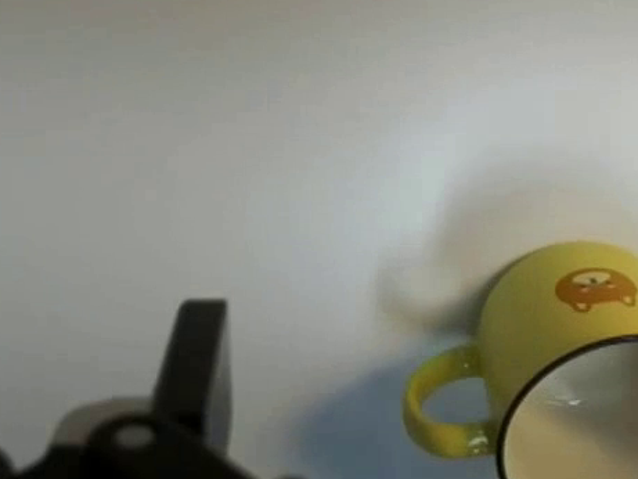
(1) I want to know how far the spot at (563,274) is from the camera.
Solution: Maybe 40.4cm.
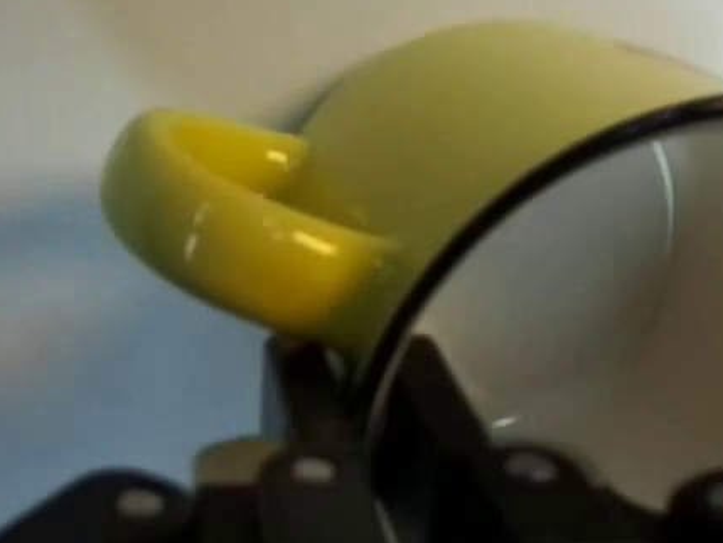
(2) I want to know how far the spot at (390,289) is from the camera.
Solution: Maybe 15.9cm.
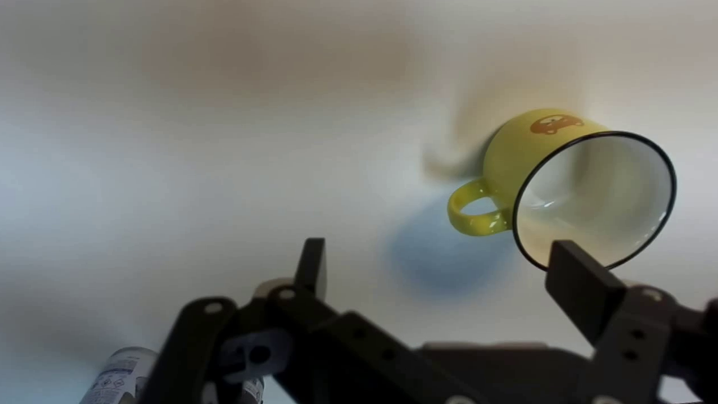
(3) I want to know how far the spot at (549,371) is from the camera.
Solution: Maybe 8.8cm.
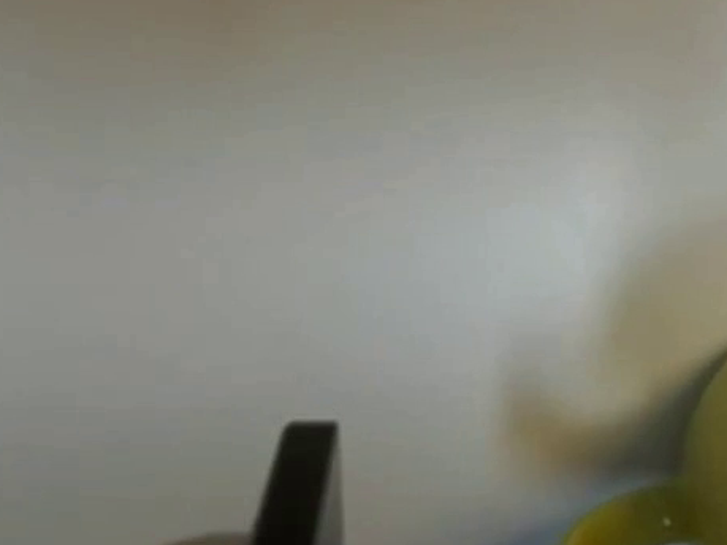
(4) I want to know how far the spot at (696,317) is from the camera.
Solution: Maybe 27.8cm.
